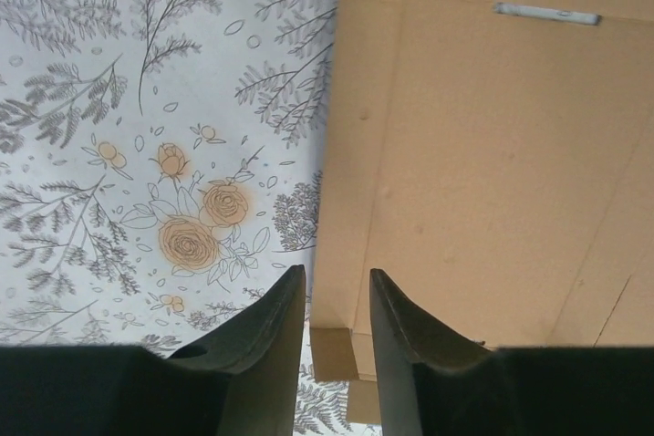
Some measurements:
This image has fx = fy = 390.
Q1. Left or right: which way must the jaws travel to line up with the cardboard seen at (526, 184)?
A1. I'd say right.

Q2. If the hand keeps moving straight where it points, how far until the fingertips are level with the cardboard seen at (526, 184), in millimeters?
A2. 73 mm in the pointing direction.

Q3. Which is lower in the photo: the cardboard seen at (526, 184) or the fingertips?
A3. In the photo, the fingertips appear lower than the cardboard seen at (526, 184).

